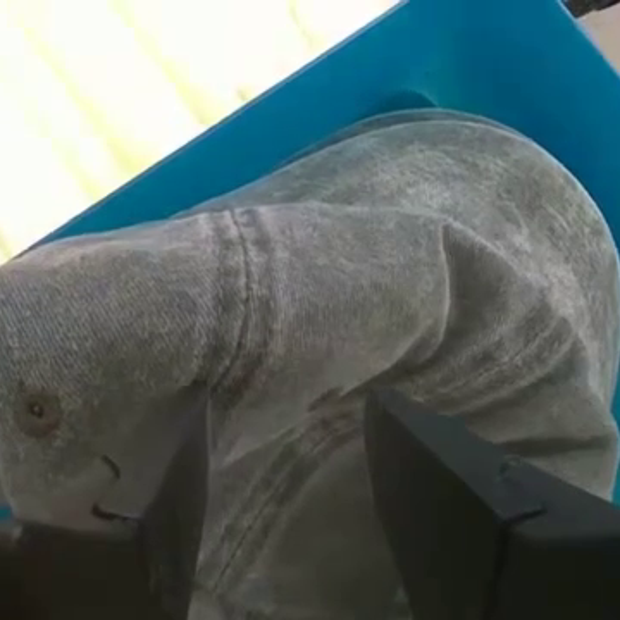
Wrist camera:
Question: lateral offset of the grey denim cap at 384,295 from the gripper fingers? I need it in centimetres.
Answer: 2.0 to the right

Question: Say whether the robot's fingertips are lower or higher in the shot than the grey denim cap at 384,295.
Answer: lower

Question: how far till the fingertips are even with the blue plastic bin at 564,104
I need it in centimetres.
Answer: 13.7

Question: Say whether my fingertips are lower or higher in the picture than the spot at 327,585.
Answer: higher

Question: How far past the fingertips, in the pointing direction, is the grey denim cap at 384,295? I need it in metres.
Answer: 0.017

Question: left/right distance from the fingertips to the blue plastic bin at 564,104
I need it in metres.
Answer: 0.116 to the right

